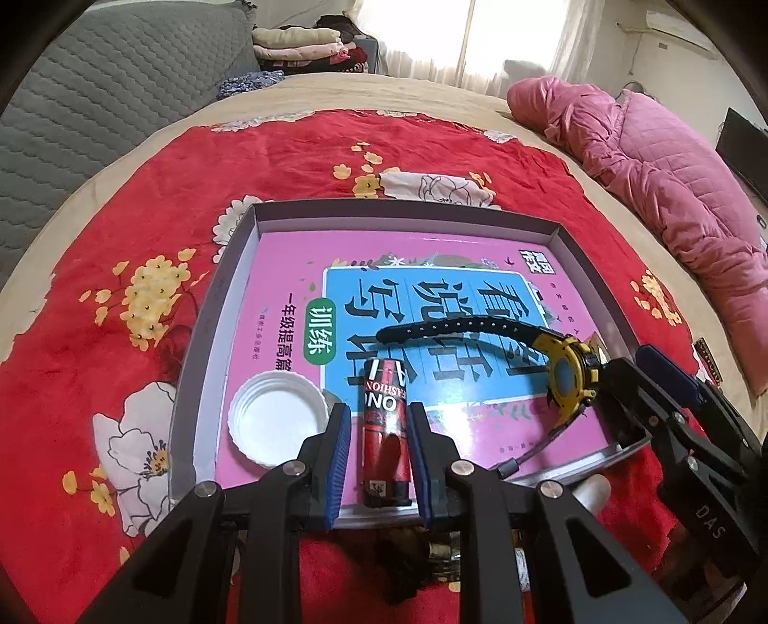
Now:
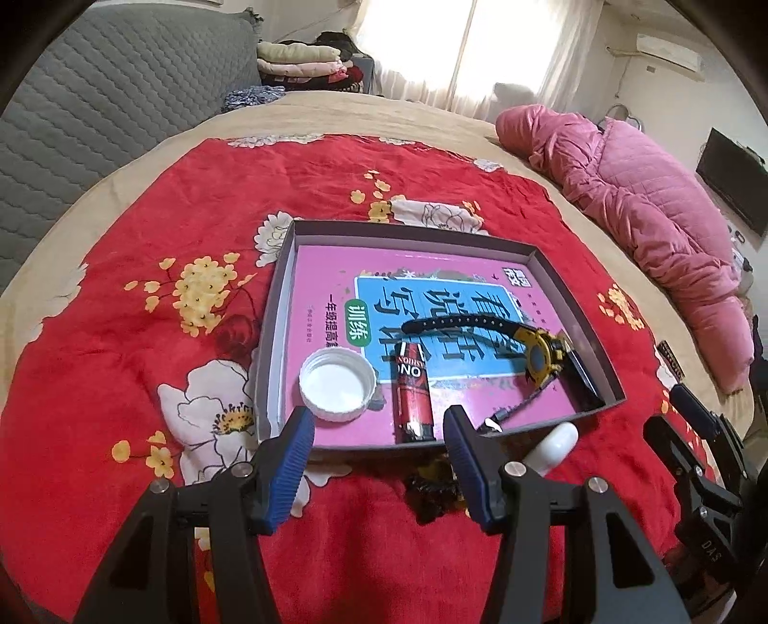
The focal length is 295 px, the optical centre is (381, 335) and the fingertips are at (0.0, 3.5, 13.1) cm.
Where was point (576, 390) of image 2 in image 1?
[612, 417]
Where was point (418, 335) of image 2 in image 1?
[401, 345]
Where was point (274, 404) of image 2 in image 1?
[206, 444]
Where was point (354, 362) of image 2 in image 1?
[304, 389]
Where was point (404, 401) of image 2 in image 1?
[369, 447]
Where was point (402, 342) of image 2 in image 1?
[376, 358]
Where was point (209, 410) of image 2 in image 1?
[140, 446]
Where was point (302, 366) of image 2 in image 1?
[235, 397]
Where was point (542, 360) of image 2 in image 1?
[570, 381]
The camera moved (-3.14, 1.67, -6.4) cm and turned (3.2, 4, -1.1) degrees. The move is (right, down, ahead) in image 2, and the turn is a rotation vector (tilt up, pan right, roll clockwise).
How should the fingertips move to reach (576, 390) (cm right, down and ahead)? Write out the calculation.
Same point in image 1: (612, 417)
Lens distortion: too large to triangulate
Estimated depth ≈ 22.7 cm
Right of the camera ≈ 18.2 cm
Down from the camera ≈ 5.0 cm
Offset = (right, down, depth) - fingertips = (18.2, 5.0, 22.7) - (0.0, 3.5, 13.1) = (18.2, 1.5, 9.6) cm
Would closing now pinch that exact spot? no
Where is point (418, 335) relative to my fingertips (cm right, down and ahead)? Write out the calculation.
Same point in image 1: (401, 345)
Lens distortion: small
Corrected for the turn = (401, 345) rotated by (-3.2, -4, 1.1) degrees = (380, 362)
Disparity in x = 380 - 418 = -38 px
Pixels from centre = 380 - 381 = -1 px
Depth = (focal length * move right - pixels from centre * move ahead) / disparity = (295 * (-3.14) - (-1) * (-6.4)) / (-38) = (-926.3 - 6.4) / (-38) = -932.7 / (-38) = 24.5 cm
Right of the camera = (x - centre x) * depth / focal length = (418 - 381) * 24.5 / 295 = 3.1 cm
Down from the camera = (y - centre y) * depth / focal length = (335 - 335) * 24.5 / 295 = 0.0 cm
Offset = (right, down, depth) - fingertips = (3.1, 0.0, 24.5) - (0.0, 3.5, 13.1) = (3.1, -3.5, 11.4) cm
Would closing now pinch that exact spot? no
